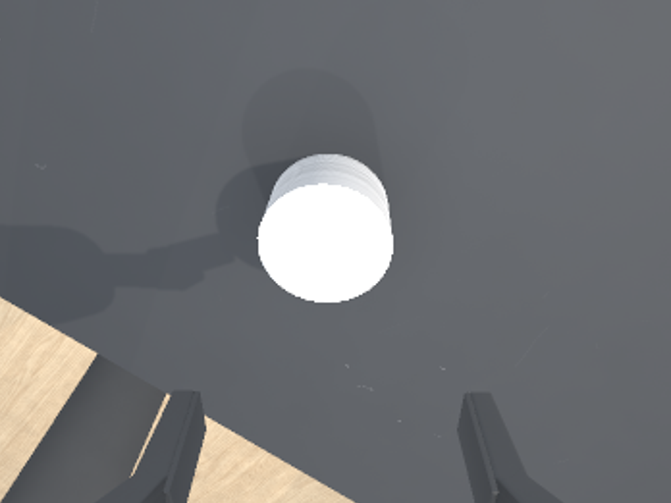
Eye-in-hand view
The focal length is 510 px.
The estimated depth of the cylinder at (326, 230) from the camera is 20.7 cm.
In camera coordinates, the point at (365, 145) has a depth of 22.5 cm.
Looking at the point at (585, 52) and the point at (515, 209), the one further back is the point at (515, 209).
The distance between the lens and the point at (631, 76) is 20.6 cm.
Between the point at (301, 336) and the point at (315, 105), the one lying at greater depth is the point at (301, 336).
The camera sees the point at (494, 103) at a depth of 21.4 cm.
